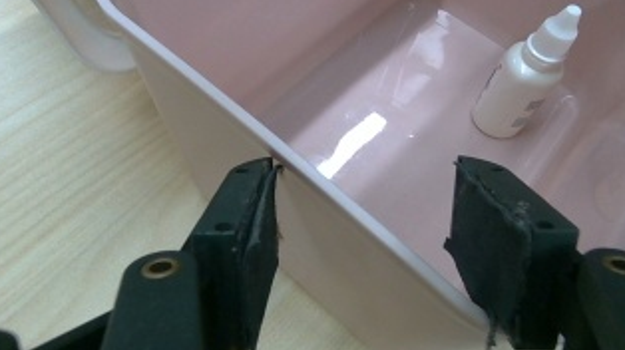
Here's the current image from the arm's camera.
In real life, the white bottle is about 83 mm long.
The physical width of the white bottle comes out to 28 mm.
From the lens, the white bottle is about 213 mm away.
